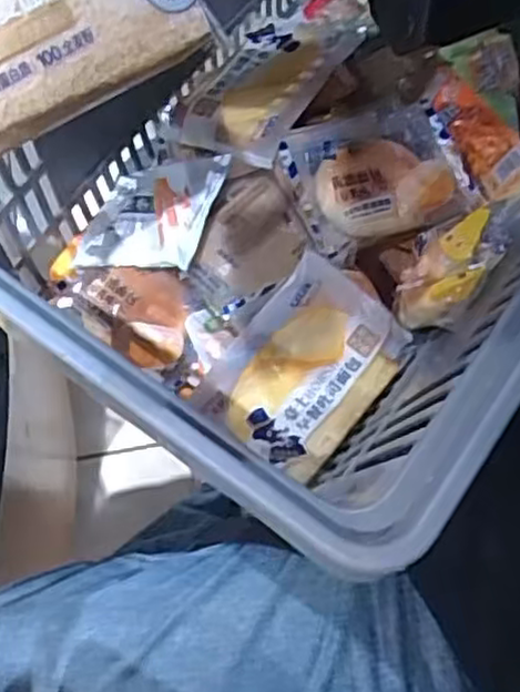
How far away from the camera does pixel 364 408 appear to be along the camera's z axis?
1.734ft

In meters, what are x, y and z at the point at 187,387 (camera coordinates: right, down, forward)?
(-0.052, 0.029, 0.554)

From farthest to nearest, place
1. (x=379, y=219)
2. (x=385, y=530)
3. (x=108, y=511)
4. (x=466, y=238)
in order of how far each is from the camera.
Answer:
(x=108, y=511) → (x=379, y=219) → (x=466, y=238) → (x=385, y=530)

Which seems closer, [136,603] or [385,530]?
[385,530]

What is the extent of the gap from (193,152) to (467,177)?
195 mm

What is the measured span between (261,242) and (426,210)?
118 millimetres

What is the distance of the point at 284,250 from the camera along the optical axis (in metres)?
0.56

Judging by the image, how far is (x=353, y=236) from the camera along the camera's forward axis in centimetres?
52.8

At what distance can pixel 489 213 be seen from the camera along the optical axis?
477mm

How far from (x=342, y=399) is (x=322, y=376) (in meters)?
0.02

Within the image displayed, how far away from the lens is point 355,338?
51.6 cm

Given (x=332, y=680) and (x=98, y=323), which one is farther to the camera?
(x=98, y=323)

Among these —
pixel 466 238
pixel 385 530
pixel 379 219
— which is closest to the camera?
pixel 385 530

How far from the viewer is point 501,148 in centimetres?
56.1

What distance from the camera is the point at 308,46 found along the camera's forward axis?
1.870 feet

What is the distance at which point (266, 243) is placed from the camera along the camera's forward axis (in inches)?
22.25

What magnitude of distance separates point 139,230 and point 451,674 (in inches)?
13.43

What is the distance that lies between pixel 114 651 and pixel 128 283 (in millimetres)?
245

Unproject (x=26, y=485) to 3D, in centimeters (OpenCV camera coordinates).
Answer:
(-31.7, 18.8, 103.9)

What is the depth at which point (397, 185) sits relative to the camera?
532mm

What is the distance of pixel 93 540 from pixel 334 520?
0.82 metres

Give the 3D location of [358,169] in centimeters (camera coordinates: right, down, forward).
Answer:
(6.7, -12.1, 53.2)

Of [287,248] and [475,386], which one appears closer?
[475,386]
